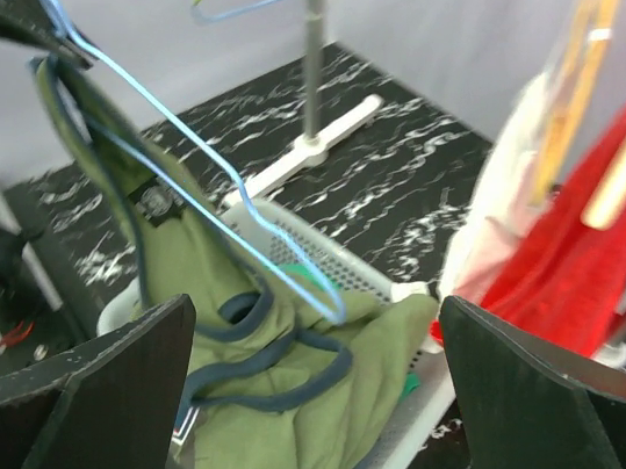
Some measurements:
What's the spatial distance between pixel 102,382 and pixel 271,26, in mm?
roughly 1015mm
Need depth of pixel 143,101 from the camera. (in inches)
roughly 35.0in
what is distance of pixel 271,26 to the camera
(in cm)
roughly 98.1cm
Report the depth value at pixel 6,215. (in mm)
roughly 724mm
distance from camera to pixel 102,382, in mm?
roughly 86mm
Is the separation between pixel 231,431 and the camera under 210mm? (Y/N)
N
